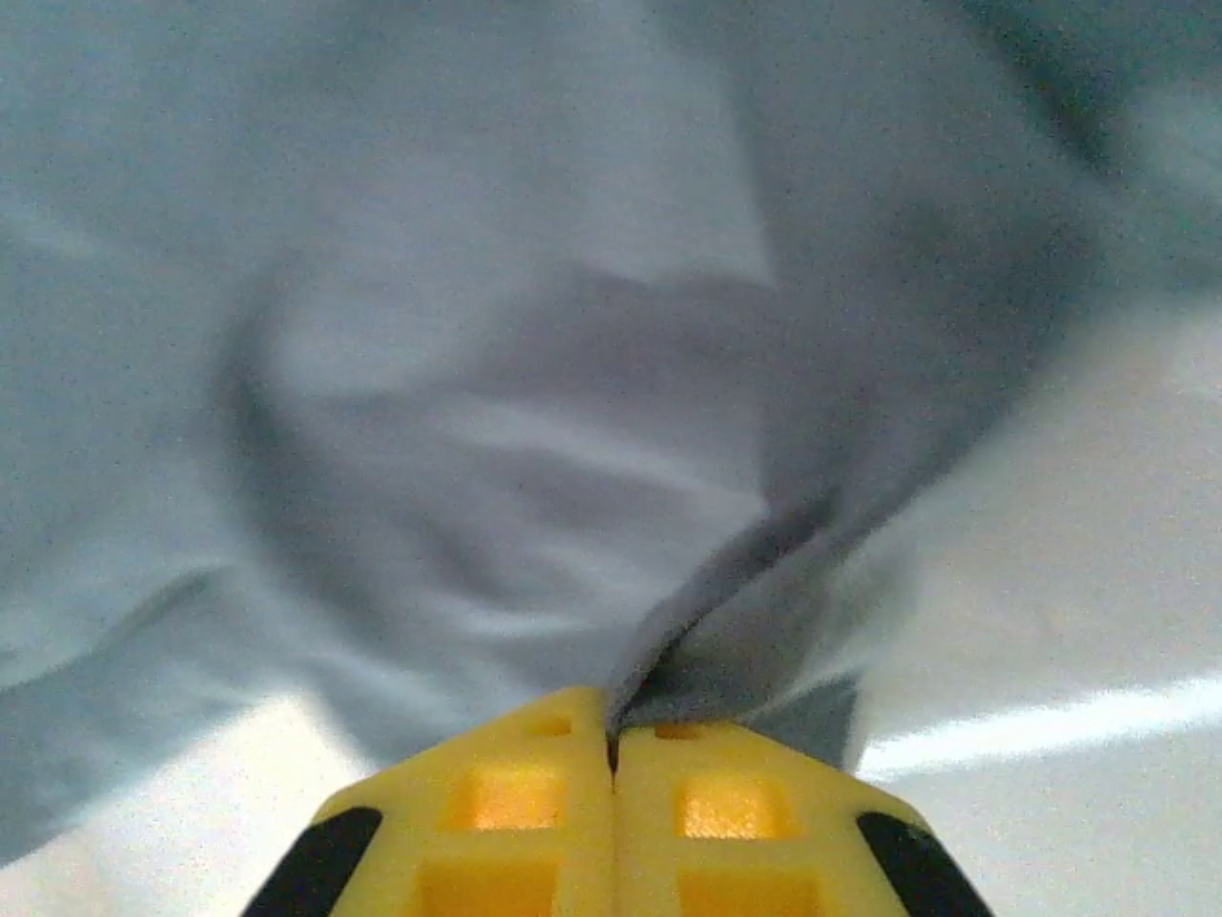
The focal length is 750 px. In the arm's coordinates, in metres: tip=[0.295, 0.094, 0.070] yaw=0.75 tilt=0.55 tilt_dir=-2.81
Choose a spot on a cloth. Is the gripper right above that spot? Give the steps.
Cloth: at (764, 593)
Going straight down, the gripper lands at: (746, 591)
Gap right in the image ≈ 0.008 m
Gap up in the image ≈ 0.007 m
Image right, in the arm's axes = (cos(yaw), sin(yaw)) = (cos(0.75), sin(0.75)) = (0.732, 0.682)
Image up, in the arm's axes = (-sin(yaw), cos(yaw)) = (-0.682, 0.732)
Move = gap right × image right + gap up × image up = 0.008 × (0.732, 0.682) + 0.007 × (-0.682, 0.732) = (0.001, 0.011) m
Goal = tip + move = (0.295, 0.094) + (0.001, 0.011) = (0.296, 0.105) m
Length of the move = √(0.001² + 0.011²) = 0.011 m
Lined up (within 0.02 m)? 0.011 < 0.02, so yes
